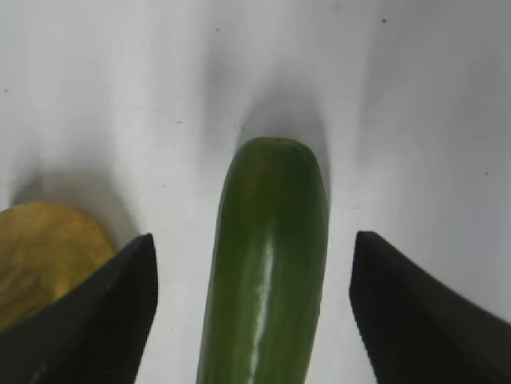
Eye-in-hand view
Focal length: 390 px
Q1. As viewed from the wrist camera, by how much is the cucumber seen at x=261, y=315 above or below the gripper's line (centimeters)?
A1. Shift 3.1 centimeters down to line up.

Q2. My fingers vs the cucumber seen at x=261, y=315: how far apart, left to right (centimeters)?
A2. I'd say 0.3 centimeters right.

Q3. What forward advance puts the fingertips level with the cucumber seen at x=261, y=315 (centimeters)?
A3. Estimated 0.9 centimeters.

